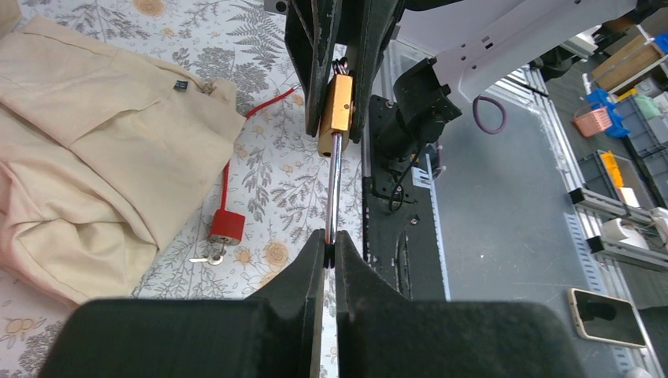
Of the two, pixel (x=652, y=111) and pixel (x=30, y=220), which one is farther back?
pixel (x=652, y=111)
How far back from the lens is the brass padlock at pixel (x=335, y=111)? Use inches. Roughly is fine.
5 inches
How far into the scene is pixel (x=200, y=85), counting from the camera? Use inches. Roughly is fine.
18 inches
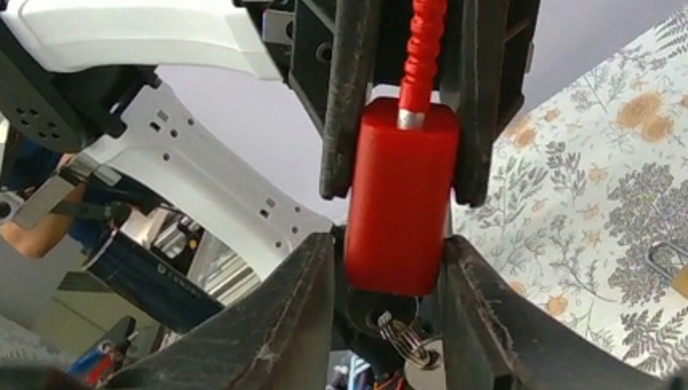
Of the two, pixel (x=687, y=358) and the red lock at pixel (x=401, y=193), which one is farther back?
pixel (x=687, y=358)
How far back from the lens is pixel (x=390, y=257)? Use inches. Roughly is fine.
5 inches
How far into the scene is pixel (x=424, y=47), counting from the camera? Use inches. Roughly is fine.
5 inches
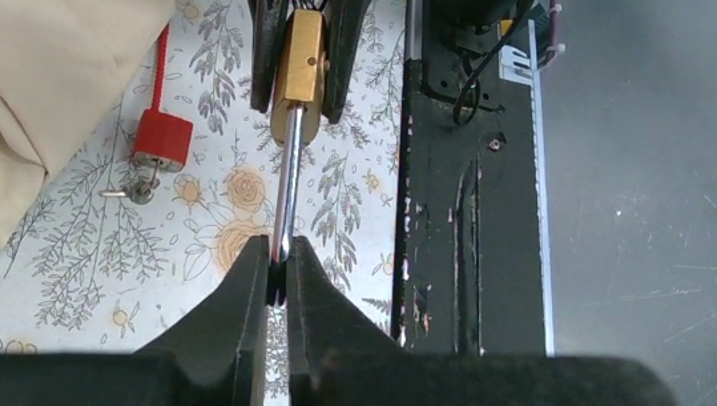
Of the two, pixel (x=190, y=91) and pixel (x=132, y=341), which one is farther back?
pixel (x=190, y=91)
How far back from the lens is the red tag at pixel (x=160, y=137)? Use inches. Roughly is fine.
14 inches
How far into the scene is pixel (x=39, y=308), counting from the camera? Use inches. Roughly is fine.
12 inches
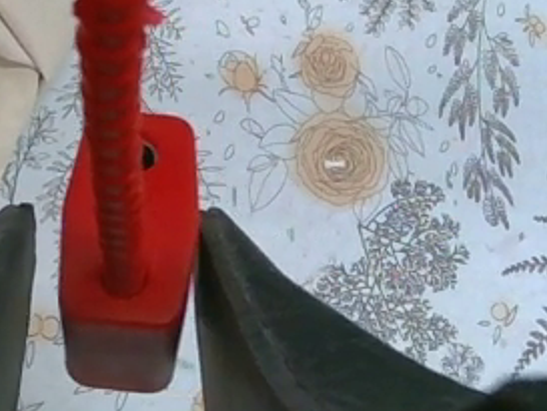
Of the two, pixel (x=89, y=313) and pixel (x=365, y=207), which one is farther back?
pixel (x=365, y=207)
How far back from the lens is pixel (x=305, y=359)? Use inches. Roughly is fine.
3 inches
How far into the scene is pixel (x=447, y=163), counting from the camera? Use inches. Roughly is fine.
15 inches
